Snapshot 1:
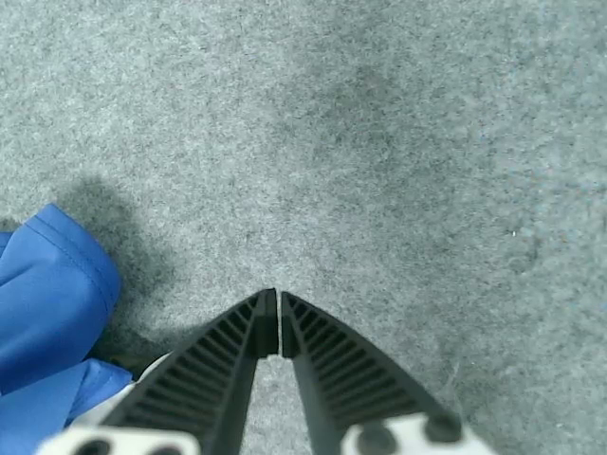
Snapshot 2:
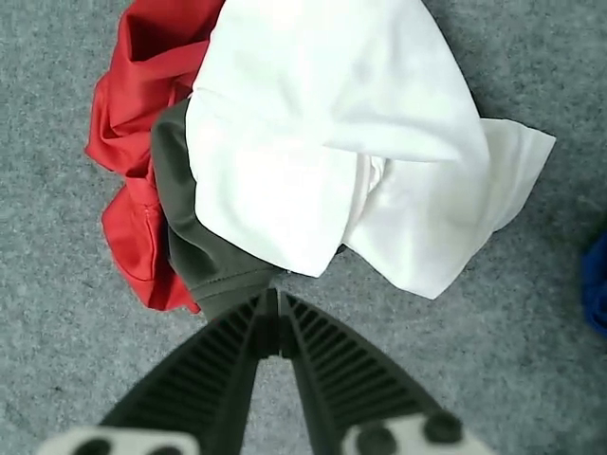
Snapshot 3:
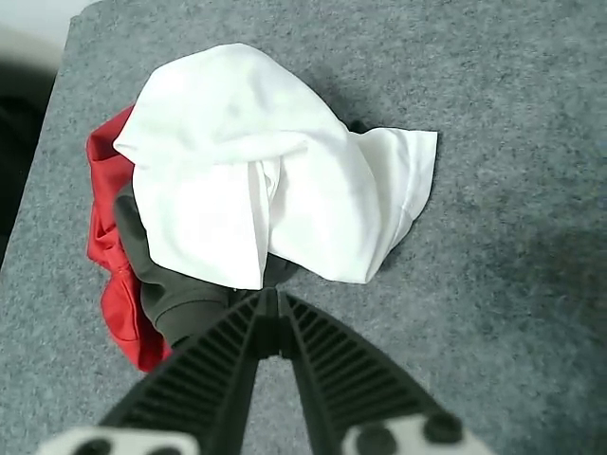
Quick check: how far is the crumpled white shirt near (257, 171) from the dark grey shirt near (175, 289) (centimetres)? Somewhere around 8.8 centimetres.
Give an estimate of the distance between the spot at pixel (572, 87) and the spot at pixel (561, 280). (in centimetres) It comes to 13.1 centimetres.
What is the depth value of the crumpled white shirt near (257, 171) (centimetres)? I'd say 25.4 centimetres.
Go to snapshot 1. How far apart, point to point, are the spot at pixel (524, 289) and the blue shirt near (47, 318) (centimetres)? Estimated: 25.6 centimetres.
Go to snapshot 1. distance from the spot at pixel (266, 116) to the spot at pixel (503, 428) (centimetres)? I'd say 23.1 centimetres.
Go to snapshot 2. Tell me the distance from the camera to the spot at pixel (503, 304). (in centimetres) Its depth is about 26.4 centimetres.
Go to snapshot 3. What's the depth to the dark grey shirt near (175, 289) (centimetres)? The depth is 26.1 centimetres.
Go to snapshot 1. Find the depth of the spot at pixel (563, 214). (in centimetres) Roughly 24.4 centimetres from the viewpoint.
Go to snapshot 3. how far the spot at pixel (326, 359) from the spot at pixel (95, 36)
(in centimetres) About 55.8 centimetres apart.
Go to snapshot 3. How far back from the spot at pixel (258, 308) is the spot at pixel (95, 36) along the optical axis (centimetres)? Around 39.8 centimetres deeper.
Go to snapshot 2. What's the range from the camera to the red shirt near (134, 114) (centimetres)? The red shirt near (134, 114) sits about 26.6 centimetres away.
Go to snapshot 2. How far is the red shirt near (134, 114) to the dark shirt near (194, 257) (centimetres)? approx 10.4 centimetres
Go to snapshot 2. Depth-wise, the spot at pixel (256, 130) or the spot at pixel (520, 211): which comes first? The spot at pixel (256, 130), it seems.
